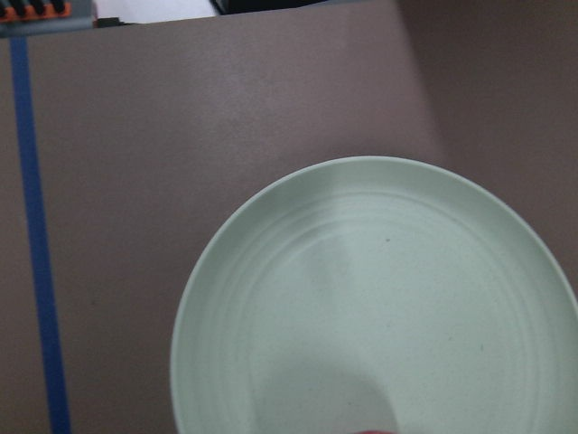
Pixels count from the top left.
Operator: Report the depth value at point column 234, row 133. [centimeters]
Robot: 26 cm
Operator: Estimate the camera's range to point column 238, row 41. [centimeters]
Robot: 28 cm
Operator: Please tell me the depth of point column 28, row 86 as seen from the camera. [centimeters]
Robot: 25 cm
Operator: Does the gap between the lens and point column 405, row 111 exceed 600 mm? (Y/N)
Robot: N
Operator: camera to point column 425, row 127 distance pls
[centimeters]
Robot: 28 cm
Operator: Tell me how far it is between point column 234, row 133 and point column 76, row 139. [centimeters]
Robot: 9 cm
